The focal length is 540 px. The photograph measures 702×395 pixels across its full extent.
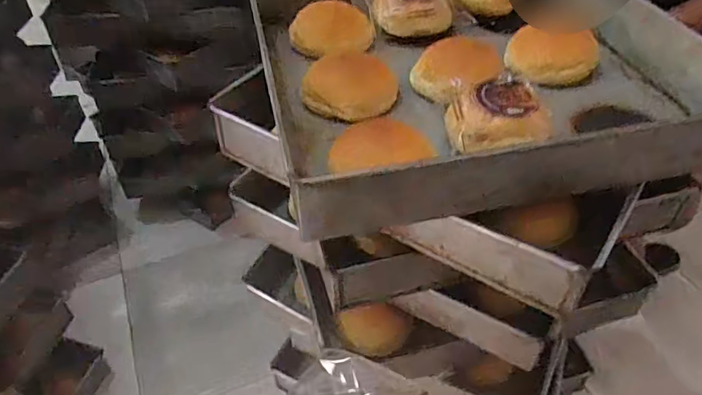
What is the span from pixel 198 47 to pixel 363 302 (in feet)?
2.64

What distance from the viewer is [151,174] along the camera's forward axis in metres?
1.31

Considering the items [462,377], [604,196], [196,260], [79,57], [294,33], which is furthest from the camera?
[196,260]

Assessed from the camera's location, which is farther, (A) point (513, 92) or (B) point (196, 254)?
(B) point (196, 254)

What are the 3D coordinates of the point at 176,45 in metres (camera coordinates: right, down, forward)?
(-0.380, -0.332, 1.175)

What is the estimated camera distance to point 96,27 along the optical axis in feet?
3.67

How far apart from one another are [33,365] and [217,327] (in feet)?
1.21

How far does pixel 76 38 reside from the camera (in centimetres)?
113.0

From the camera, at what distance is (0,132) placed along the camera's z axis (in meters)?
1.03

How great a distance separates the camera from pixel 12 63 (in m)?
1.08

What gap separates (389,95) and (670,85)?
0.28 metres

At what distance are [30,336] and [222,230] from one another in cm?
50.6

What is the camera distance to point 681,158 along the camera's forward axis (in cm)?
44.1

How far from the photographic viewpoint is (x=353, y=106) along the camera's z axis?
20.40 inches

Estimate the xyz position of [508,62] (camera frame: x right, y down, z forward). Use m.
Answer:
(0.173, -0.148, 0.588)

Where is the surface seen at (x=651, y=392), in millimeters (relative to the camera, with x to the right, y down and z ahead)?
(581, 377, 1034)

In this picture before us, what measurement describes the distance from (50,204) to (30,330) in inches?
14.20

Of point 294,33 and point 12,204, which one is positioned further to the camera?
point 12,204

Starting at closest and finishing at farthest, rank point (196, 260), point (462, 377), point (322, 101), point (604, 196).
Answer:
1. point (604, 196)
2. point (322, 101)
3. point (462, 377)
4. point (196, 260)

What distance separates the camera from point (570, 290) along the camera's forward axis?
0.41 meters

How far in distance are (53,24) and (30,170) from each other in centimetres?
30.2

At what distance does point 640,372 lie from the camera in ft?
3.43
